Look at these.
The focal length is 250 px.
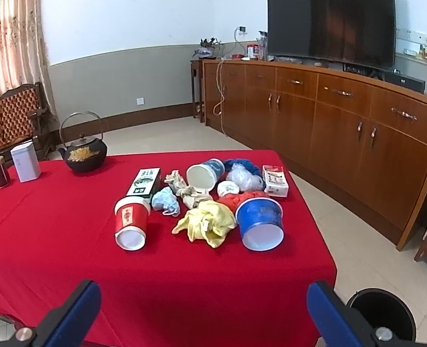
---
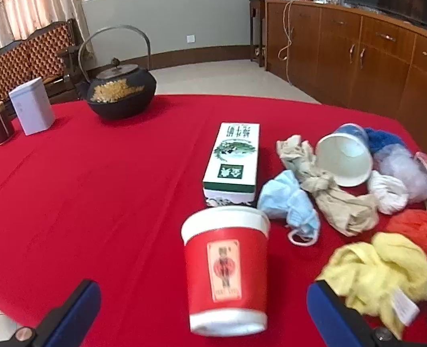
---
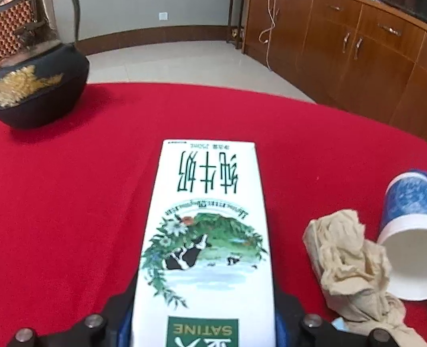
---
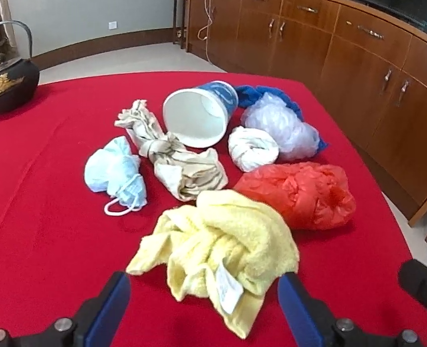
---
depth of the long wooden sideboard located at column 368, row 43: 810 millimetres
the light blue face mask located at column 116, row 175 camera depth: 194 millimetres
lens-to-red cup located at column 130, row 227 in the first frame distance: 382 millimetres
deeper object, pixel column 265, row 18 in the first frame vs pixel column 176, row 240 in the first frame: pixel column 265, row 18 in the first frame
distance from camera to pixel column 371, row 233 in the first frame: 1095 millimetres
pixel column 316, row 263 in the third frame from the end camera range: 201 millimetres
